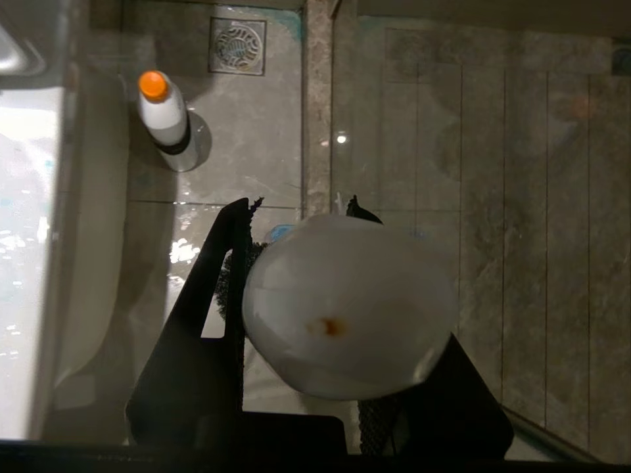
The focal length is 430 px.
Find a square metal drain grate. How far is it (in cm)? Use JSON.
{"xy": [237, 44], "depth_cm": 75.9}
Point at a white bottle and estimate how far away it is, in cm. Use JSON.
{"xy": [165, 121], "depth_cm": 51.6}
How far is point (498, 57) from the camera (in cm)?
77.8
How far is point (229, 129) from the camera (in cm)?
75.1
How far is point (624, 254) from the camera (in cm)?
77.2
